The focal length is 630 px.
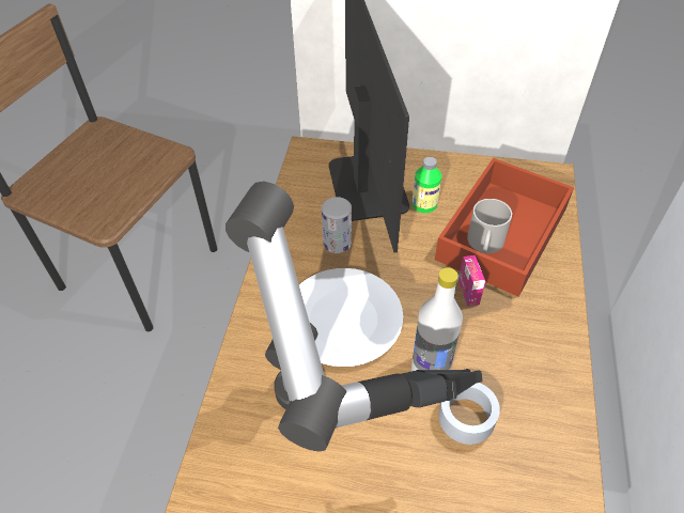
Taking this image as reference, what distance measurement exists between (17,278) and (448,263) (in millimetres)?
1606

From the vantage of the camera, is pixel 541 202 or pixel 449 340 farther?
pixel 541 202

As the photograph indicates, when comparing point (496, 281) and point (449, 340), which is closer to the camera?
point (449, 340)

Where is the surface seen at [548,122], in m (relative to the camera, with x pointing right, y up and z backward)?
(0.554, 0.359, -1.700)

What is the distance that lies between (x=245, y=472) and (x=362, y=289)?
45.4 cm

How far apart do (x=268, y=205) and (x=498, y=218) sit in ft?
2.52

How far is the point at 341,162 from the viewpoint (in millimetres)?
1624

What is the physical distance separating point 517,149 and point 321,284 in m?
0.77

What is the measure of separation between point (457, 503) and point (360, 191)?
762 mm

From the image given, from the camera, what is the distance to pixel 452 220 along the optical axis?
1.40m

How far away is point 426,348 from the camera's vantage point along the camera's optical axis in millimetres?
1134

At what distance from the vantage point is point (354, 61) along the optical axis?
1.49 meters

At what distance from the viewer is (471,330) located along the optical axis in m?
1.31

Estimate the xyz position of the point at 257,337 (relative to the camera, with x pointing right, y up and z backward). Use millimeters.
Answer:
(-175, -166, -1302)

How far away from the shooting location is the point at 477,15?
1.50 metres

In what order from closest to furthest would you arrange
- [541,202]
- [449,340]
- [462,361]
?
[449,340]
[462,361]
[541,202]

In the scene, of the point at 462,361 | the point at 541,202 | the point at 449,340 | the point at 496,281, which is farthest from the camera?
the point at 541,202

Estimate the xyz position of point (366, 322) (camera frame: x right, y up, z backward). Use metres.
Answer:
(0.050, -0.137, -1.318)

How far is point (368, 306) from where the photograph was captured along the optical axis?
52.91 inches

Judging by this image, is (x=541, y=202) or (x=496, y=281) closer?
(x=496, y=281)

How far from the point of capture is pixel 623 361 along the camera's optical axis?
1.90m

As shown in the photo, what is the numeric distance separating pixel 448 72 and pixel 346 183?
1.305ft

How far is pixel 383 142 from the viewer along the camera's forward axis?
1283 mm
